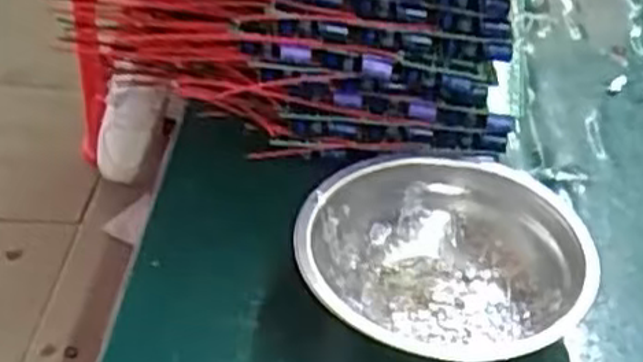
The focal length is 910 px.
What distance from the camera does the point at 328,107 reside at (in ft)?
1.56

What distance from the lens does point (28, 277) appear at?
1.34 metres

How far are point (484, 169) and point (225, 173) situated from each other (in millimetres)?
134

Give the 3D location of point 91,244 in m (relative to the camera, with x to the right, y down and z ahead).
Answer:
(-0.330, 0.095, 1.383)

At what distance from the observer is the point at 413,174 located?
432mm

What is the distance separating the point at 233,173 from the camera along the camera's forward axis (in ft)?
1.57

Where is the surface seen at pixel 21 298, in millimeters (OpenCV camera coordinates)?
(-408, 164, 1318)

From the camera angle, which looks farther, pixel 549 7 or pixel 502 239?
pixel 549 7

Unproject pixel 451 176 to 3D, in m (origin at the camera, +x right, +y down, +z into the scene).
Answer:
(0.062, -0.002, 0.433)

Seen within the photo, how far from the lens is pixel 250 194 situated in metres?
0.46

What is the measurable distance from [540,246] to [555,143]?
4.45 inches

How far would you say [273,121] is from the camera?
1.599 feet

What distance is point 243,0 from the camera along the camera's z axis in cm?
43.8

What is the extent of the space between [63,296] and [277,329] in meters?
0.96

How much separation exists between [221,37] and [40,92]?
4.420ft

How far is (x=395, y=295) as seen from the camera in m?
0.41

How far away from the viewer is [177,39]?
462 mm

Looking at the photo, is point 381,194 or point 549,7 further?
point 549,7

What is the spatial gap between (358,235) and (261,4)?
0.12m

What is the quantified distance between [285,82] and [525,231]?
139 millimetres
